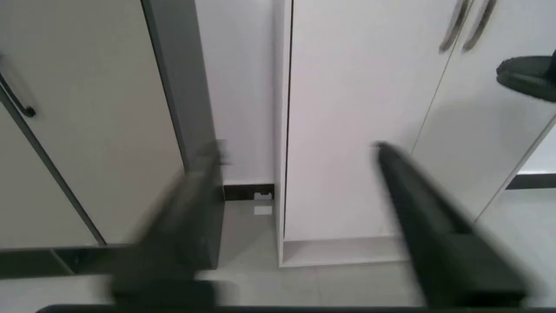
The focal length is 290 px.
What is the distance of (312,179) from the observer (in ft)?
1.80

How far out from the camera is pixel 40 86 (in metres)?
0.40

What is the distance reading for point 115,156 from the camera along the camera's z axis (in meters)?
0.48

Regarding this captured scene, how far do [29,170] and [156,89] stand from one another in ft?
0.94

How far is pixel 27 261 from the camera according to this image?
2.204ft

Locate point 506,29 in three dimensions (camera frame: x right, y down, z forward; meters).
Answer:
(0.331, -0.189, 0.404)

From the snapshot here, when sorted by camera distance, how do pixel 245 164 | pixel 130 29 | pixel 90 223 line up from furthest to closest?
pixel 245 164
pixel 90 223
pixel 130 29

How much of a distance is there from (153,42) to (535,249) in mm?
1034

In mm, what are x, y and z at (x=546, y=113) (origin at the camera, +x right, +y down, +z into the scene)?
(472, -83, 489)

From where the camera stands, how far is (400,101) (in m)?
0.46

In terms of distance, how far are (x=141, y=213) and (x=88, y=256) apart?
273 mm

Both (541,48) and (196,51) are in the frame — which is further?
(196,51)

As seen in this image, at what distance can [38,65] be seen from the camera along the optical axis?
1.260 feet

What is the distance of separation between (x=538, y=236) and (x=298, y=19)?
0.92m

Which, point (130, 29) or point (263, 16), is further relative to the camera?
point (263, 16)

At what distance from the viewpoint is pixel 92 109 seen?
42.5 centimetres

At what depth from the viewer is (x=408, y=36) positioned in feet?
1.32

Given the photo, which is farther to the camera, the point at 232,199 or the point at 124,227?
the point at 232,199

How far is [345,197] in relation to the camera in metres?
0.59

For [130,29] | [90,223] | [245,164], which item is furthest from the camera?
[245,164]

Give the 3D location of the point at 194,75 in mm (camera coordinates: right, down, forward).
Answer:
(-160, -166, 550)

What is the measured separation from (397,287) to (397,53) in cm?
54.6

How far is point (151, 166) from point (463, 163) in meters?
0.59
